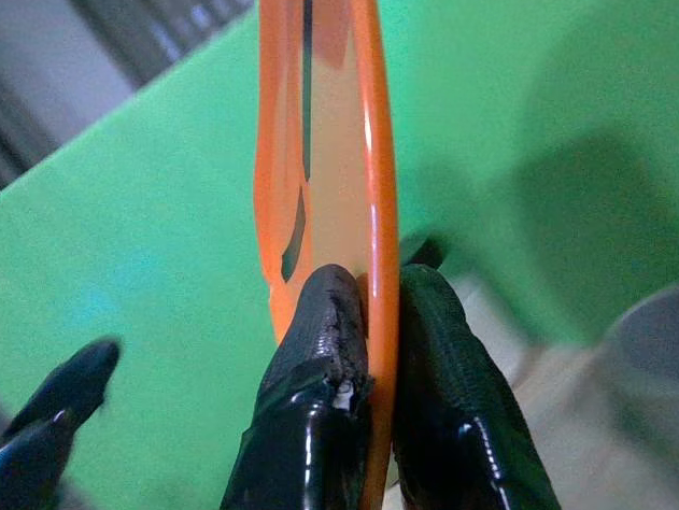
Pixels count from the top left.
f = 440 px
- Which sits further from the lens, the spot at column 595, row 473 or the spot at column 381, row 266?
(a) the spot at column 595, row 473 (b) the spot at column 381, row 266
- (a)
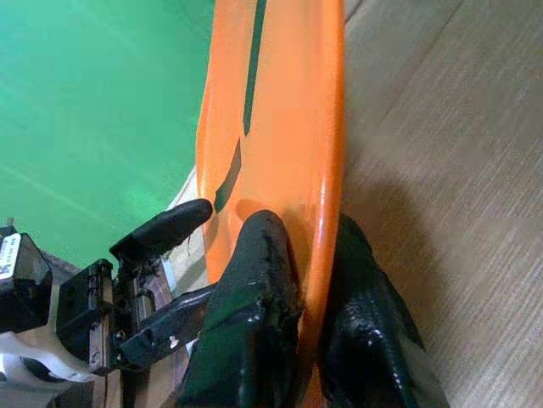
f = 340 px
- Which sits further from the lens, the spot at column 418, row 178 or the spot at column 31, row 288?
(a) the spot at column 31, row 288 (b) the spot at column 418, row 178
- (a)
